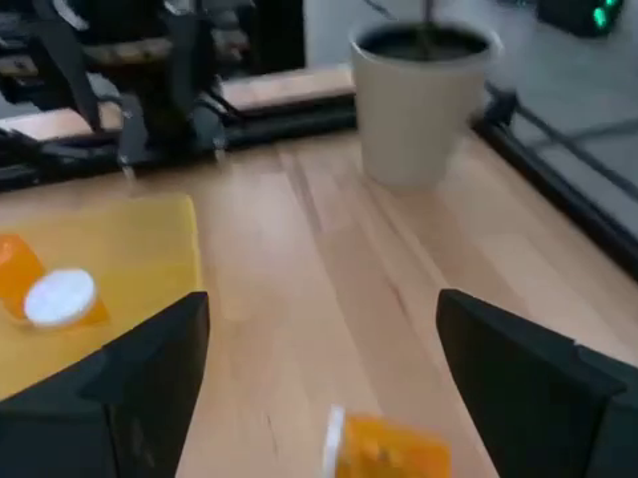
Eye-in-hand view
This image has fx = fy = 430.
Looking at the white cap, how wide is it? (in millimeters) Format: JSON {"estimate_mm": 49}
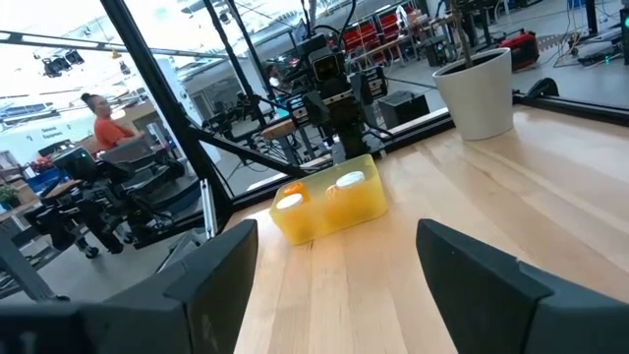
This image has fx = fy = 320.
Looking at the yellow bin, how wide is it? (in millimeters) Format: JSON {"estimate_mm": 178}
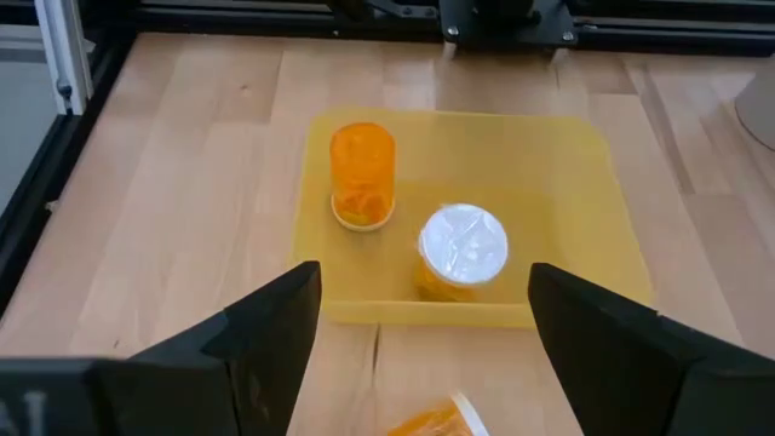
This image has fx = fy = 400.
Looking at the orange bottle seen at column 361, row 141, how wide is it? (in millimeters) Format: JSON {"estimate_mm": 38}
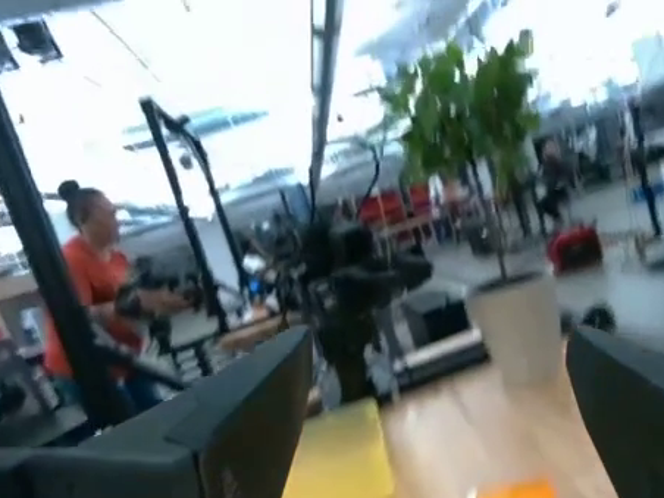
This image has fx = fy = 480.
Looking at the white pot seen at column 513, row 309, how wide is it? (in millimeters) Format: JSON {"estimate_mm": 107}
